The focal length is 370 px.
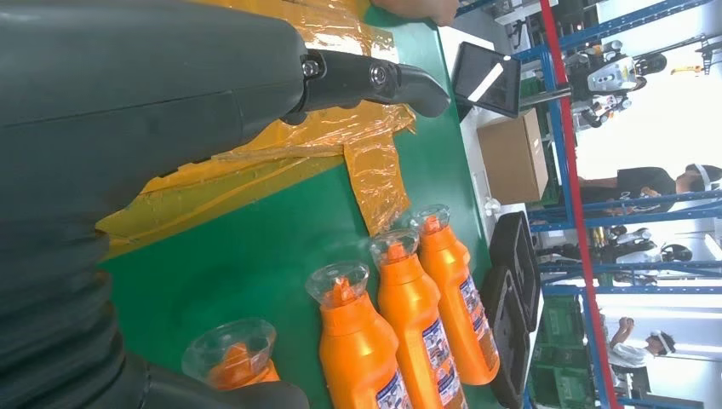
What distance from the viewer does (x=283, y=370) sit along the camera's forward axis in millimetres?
360

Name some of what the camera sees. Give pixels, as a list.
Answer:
- bottle caps (340,280)

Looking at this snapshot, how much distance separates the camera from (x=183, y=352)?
0.932 feet

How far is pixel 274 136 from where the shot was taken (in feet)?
1.235

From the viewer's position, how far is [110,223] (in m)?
0.254
